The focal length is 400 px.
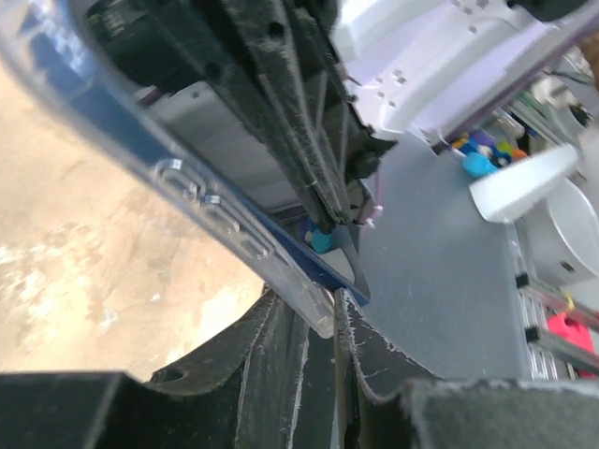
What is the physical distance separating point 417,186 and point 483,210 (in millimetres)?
176

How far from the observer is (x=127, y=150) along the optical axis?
0.233 ft

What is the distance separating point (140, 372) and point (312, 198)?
29.4 cm

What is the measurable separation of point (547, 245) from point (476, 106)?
0.421 metres

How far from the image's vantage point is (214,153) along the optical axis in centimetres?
17.9

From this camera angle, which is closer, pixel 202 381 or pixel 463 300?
pixel 202 381

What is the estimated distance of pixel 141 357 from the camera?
37.8 cm

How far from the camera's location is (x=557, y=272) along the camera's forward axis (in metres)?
0.973

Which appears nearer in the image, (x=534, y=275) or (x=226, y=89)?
(x=226, y=89)

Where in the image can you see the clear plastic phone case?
(209, 210)

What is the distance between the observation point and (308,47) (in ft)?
0.602

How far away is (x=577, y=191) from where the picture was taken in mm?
1144

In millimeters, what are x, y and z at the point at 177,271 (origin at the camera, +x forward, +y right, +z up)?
(433, -127, -50)

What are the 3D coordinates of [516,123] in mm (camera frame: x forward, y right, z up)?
(1047, 590, 274)

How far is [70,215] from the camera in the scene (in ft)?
1.330

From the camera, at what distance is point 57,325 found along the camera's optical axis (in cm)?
35.7

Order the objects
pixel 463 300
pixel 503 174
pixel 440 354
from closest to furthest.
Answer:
1. pixel 440 354
2. pixel 463 300
3. pixel 503 174

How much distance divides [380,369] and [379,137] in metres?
0.436
